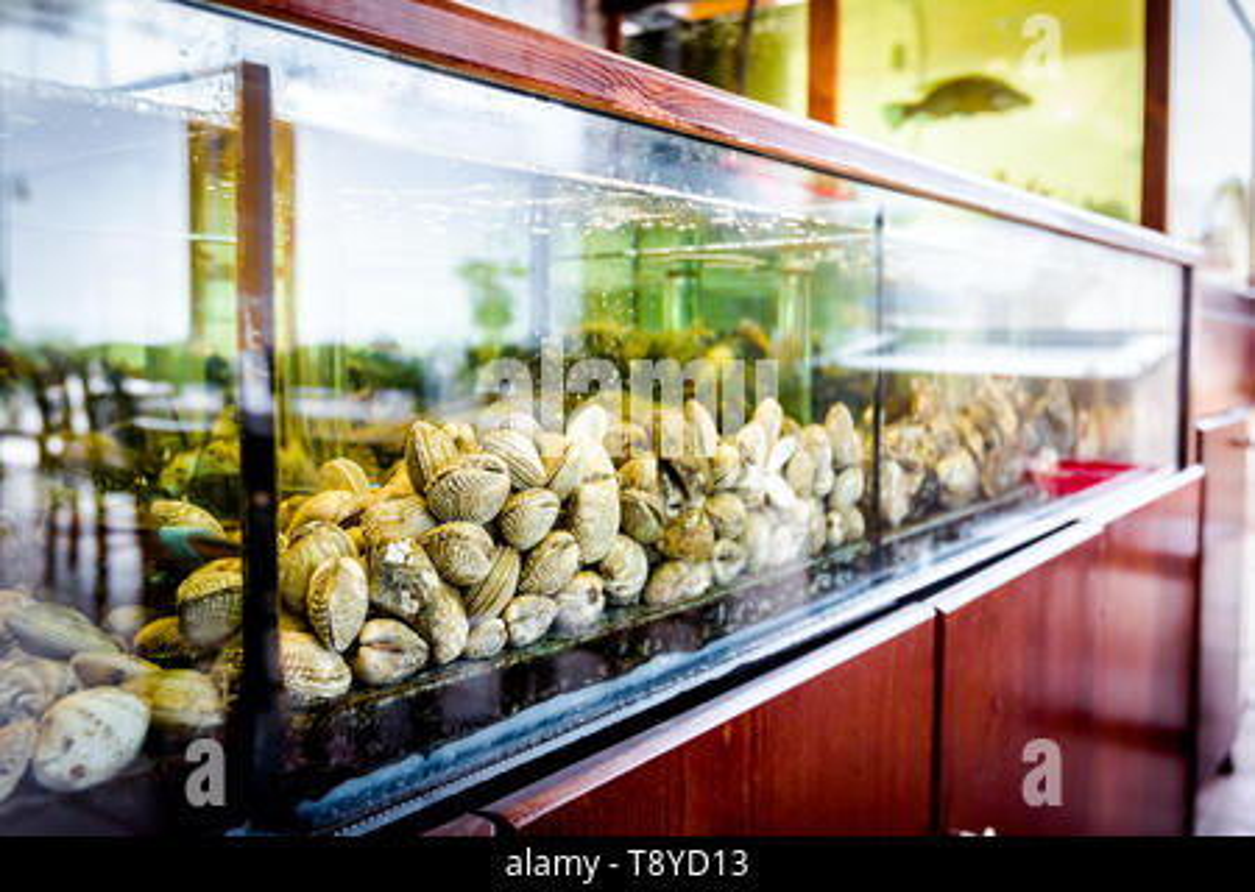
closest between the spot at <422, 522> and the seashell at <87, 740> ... the seashell at <87, 740>
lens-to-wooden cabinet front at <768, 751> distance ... 1.043 meters
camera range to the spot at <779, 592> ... 1.185 meters
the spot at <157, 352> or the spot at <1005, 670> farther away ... the spot at <1005, 670>
